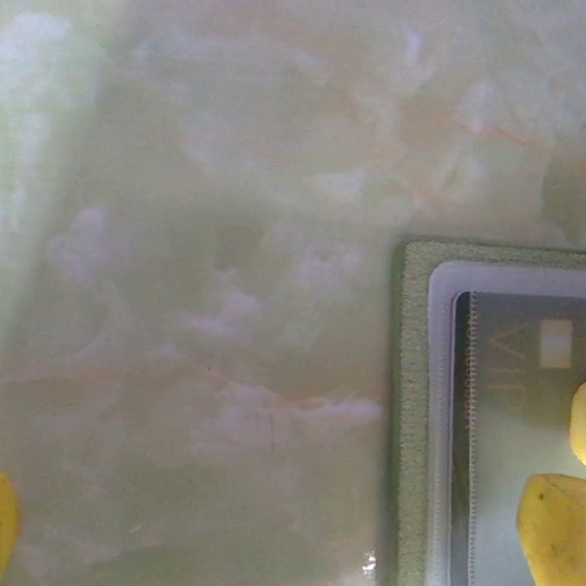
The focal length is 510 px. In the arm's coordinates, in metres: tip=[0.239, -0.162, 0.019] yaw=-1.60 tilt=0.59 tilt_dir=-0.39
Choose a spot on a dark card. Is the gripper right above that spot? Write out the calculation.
Dark card: pixel (532, 375)
Where the gripper would land: (254, 455)
Gap right in the picture ≈ 0.067 m
Gap up in the picture ≈ 0.016 m
Picture right, in the arm's axes = (cos(yaw), sin(yaw)) = (cos(-1.60), sin(-1.60)) = (-0.029, -1.000)
Picture up, in the arm's axes = (-sin(yaw), cos(yaw)) = (1.000, -0.029)
Move = gap right · picture right + gap up · picture up = 0.067 · (-0.029, -1.000) + 0.016 · (1.000, -0.029) = (0.014, -0.067) m
New position = tip + move = (0.239, -0.162) + (0.014, -0.067) = (0.253, -0.229) m
Length of the move = √(0.014² + (-0.067)²) = 0.068 m
Lined up (within 0.02 m)? 0.068 ≥ 0.02, so no
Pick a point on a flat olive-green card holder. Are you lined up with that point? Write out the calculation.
Flat olive-green card holder: pixel (405, 414)
Where the gripper would land: (254, 455)
Gap right in the picture ≈ 0.034 m
Gap up in the picture ≈ 0.008 m
Picture right, in the arm's axes = (cos(yaw), sin(yaw)) = (cos(-1.60), sin(-1.60)) = (-0.029, -1.000)
Picture up, in the arm's axes = (-sin(yaw), cos(yaw)) = (1.000, -0.029)
Move = gap right · picture right + gap up · picture up = 0.034 · (-0.029, -1.000) + 0.008 · (1.000, -0.029) = (0.007, -0.034) m
New position = tip + move = (0.239, -0.162) + (0.007, -0.034) = (0.246, -0.196) m
Length of the move = √(0.007² + (-0.034)²) = 0.035 m
Lined up (within 0.02 m)? 0.035 ≥ 0.02, so no
